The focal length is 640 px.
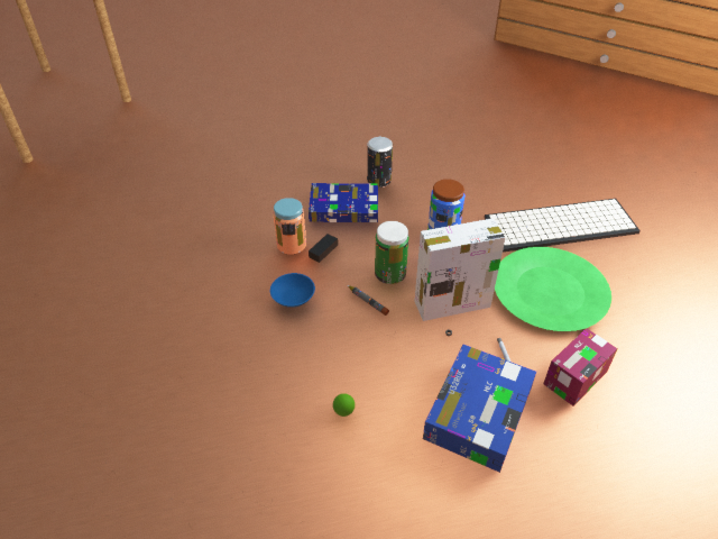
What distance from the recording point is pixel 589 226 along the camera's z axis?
1.581 meters

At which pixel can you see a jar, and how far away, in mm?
[290, 226], 1466 mm

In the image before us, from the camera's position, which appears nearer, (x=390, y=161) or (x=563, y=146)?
(x=390, y=161)

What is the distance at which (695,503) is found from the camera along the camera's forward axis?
1.098m

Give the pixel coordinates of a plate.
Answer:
(553, 289)

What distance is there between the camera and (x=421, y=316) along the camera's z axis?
1.394 meters

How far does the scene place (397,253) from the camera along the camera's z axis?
1392mm

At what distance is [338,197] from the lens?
5.387ft

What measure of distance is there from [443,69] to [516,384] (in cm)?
133.1

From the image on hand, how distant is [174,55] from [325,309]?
1.322 metres

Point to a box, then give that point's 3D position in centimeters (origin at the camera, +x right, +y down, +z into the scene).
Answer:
(458, 268), at (20.1, -0.1, 129.7)

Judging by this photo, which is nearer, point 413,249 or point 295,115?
point 413,249

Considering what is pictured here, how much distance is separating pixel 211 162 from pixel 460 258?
0.859 m

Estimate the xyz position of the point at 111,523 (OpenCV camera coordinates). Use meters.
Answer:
(-0.416, 0.427, 1.075)

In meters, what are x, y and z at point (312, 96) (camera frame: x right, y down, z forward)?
(-0.150, -0.557, 2.057)

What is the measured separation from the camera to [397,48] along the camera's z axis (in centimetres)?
228.6

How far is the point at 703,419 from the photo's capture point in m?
1.215

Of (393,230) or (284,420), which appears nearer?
(284,420)

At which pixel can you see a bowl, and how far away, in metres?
[292,290], 1.448 metres

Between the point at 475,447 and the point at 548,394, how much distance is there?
22.3cm

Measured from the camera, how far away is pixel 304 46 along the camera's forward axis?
2300 mm
